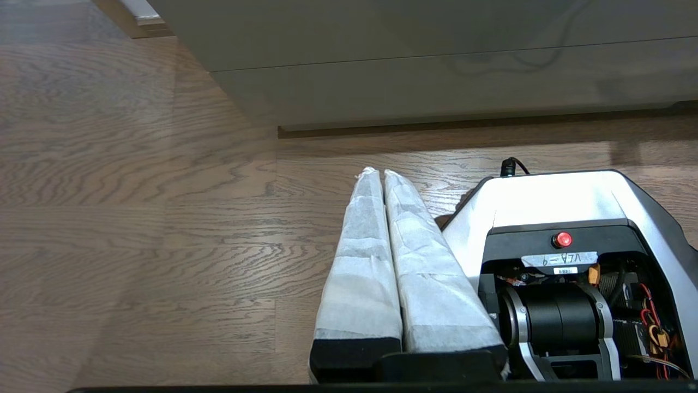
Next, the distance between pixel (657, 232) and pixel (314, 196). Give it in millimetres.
705mm or so.
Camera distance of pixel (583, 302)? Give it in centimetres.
It's about 64.4cm away.
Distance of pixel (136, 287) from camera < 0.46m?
Nope
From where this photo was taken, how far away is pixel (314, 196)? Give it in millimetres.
Approximately 924mm.
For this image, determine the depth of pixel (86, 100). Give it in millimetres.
1026mm from the camera.
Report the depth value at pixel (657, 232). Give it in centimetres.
Close to 61.9cm.
